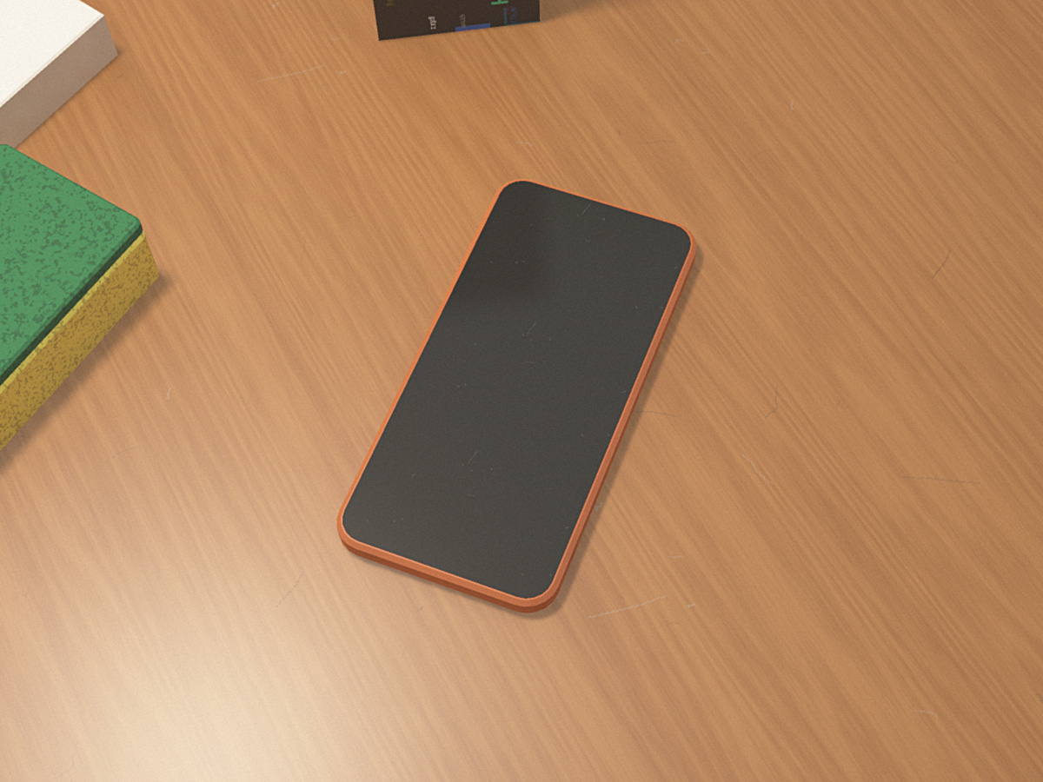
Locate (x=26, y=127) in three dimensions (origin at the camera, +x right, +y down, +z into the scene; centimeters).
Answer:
(-18.0, -9.6, 62.3)

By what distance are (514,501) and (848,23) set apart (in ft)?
0.786

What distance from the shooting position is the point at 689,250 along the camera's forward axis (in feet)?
1.916

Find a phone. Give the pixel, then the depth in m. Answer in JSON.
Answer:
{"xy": [519, 396], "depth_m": 0.556}

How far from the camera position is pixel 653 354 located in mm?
565

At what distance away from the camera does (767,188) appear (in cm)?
60.6

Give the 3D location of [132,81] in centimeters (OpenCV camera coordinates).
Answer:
(-14.5, -11.6, 63.9)

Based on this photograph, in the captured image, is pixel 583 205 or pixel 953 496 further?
pixel 583 205

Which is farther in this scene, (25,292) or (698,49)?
(698,49)

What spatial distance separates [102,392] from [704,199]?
0.716 feet

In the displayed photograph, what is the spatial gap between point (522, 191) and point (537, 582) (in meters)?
0.149

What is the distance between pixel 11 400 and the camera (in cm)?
55.0

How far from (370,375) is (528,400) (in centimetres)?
5.5

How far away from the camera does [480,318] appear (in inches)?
22.51

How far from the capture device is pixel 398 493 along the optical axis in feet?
1.769

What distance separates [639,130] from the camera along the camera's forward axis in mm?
621

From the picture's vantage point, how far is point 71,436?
1.845 ft

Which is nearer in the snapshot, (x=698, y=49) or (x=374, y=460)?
(x=374, y=460)
